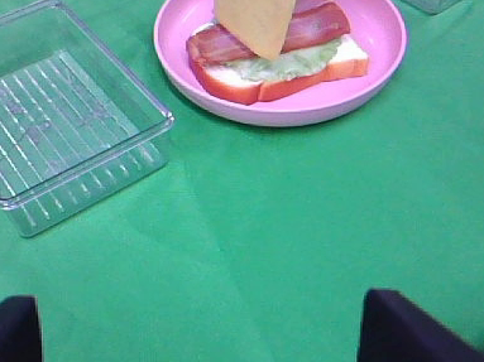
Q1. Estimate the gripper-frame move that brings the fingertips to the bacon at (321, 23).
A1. 11.0 cm to the right / 0.4 cm up / 43.0 cm forward

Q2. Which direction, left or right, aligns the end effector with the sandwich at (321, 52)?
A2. right

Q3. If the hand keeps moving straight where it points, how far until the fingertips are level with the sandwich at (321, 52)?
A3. 40.9 cm

